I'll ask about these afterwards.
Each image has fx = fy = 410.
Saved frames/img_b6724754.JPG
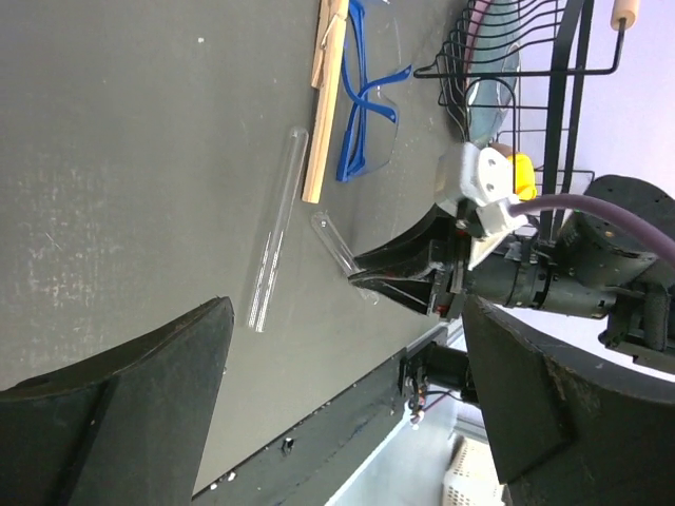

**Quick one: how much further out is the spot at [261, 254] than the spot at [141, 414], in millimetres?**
Close to 210 millimeters.

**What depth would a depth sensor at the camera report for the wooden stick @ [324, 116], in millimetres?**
313 millimeters, roughly.

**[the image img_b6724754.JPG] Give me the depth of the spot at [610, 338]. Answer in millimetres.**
Approximately 300 millimeters.

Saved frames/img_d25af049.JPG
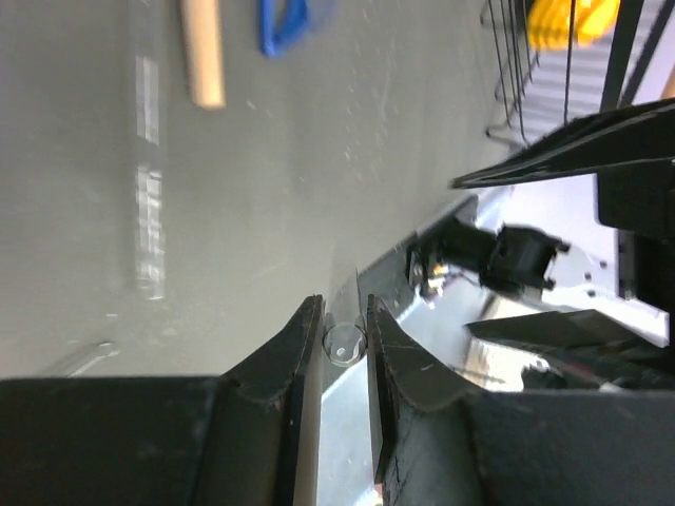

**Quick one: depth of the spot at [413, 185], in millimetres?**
Roughly 456 millimeters from the viewpoint.

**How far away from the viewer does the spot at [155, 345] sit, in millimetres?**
Around 250 millimeters.

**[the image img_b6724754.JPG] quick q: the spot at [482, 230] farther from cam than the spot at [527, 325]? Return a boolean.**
true

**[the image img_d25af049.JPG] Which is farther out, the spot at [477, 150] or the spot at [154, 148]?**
The spot at [477, 150] sits farther back.

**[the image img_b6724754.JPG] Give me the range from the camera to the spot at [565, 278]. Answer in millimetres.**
Looks like 293 millimeters.

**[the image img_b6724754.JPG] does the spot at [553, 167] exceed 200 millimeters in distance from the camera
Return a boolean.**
true

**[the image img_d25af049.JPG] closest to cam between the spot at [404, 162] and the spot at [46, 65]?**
It's the spot at [46, 65].

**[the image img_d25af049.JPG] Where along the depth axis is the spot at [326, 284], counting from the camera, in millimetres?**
The camera is 382 millimeters from the spot at [326, 284].

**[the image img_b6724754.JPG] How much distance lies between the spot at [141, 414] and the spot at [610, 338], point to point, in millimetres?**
Close to 322 millimeters.

